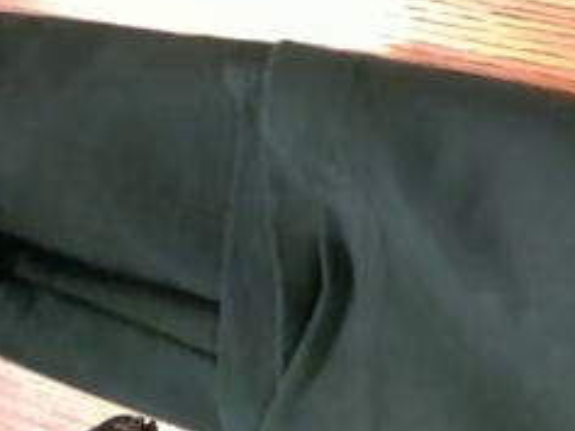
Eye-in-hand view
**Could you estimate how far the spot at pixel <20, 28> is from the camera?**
266 mm

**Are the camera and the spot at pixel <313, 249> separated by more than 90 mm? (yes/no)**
yes

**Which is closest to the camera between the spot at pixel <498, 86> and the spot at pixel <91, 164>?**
the spot at pixel <498, 86>

